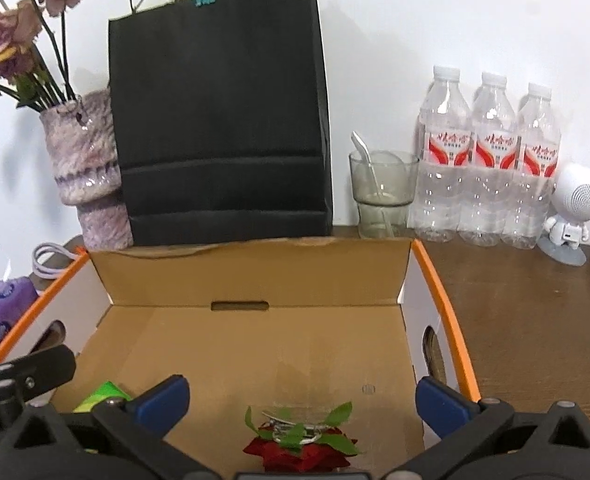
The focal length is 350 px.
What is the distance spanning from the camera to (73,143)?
1.248 ft

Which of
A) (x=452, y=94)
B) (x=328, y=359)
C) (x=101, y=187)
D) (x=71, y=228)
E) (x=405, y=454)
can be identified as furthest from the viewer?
(x=71, y=228)

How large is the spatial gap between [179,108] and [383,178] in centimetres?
24.4

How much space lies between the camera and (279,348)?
0.916 feet

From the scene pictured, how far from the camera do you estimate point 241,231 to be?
1.317ft

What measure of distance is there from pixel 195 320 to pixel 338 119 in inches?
12.02

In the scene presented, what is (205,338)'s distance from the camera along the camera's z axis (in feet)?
0.971

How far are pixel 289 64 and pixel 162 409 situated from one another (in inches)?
12.30

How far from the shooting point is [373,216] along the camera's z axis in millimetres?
418

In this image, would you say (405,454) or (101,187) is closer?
(405,454)

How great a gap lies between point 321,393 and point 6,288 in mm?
335

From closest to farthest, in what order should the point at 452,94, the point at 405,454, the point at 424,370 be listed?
the point at 405,454 < the point at 424,370 < the point at 452,94

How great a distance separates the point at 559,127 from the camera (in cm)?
36.2

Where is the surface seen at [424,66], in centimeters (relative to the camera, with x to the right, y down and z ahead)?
(15.9, -22.7, 38.0)

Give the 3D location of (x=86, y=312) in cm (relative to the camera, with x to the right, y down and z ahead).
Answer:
(-21.5, 6.6, 30.6)

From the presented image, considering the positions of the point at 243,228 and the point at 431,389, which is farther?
the point at 243,228

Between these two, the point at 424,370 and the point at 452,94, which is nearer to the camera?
the point at 424,370

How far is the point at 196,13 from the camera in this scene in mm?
311

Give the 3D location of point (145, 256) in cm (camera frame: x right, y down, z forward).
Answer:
(-14.4, 1.2, 31.5)

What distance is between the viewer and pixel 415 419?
20.3cm

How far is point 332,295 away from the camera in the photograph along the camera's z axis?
1.034 ft

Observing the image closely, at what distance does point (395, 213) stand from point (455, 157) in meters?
0.102

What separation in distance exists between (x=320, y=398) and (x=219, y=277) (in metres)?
0.147
